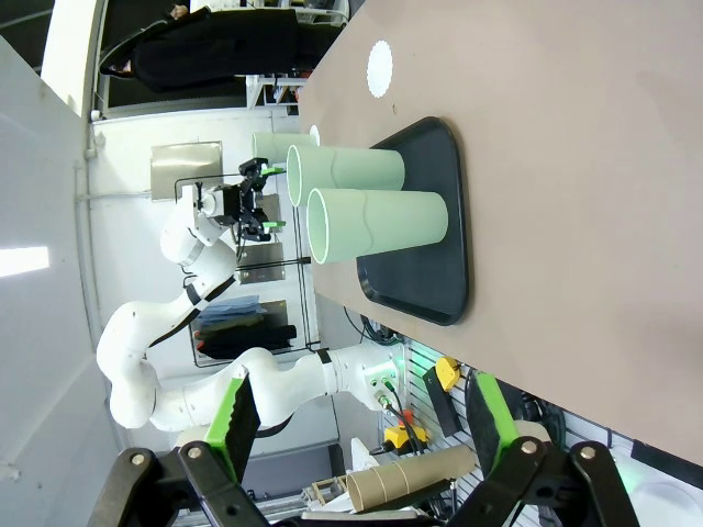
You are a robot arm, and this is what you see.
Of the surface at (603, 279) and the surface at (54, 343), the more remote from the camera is the surface at (54, 343).
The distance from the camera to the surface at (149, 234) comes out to 12 feet.
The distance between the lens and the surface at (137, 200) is 12 feet.
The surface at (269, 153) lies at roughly 3 feet from the camera.
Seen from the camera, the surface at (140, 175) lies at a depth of 12 feet.
